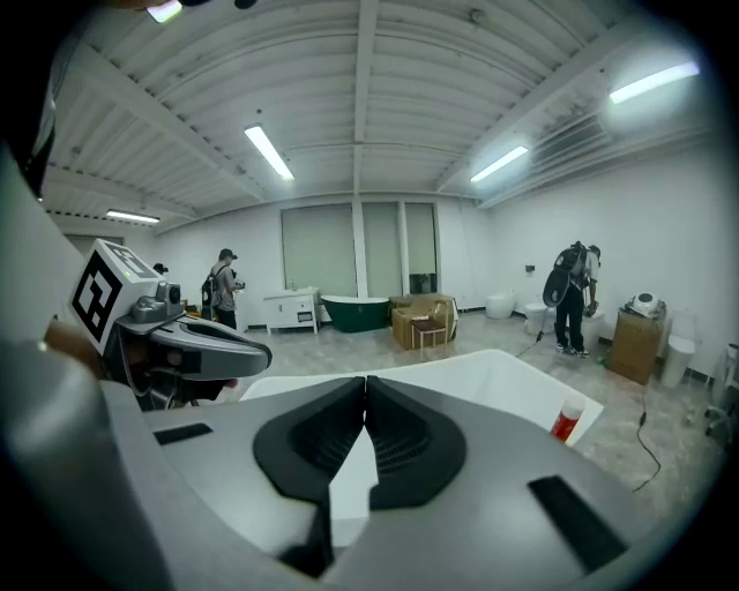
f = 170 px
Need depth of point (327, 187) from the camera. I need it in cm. 320.5 centimetres
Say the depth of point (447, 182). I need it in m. 2.908 metres
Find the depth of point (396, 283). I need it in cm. 388.8 centimetres
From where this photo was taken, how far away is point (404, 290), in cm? 385.7 centimetres
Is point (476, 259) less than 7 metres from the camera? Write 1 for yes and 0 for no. 1
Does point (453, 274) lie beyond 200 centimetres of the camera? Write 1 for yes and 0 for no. 1
